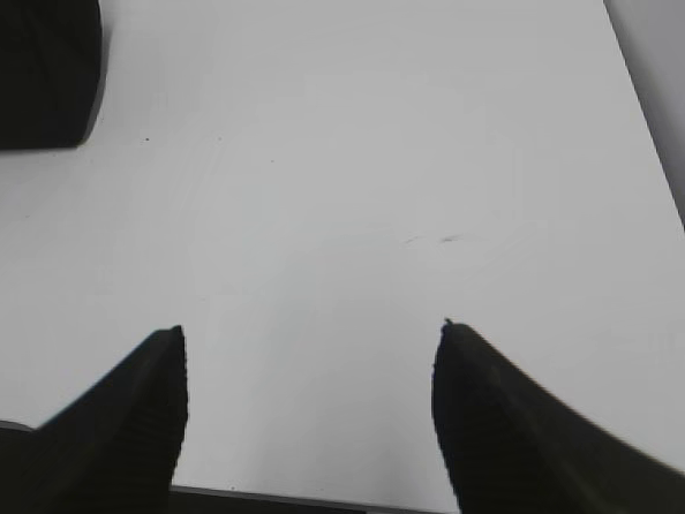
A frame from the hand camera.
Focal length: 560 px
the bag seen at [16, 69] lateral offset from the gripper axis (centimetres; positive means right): -19.5
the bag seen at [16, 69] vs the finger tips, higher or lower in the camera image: higher
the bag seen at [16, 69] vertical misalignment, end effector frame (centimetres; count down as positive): -2.8
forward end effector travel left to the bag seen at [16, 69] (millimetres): 310
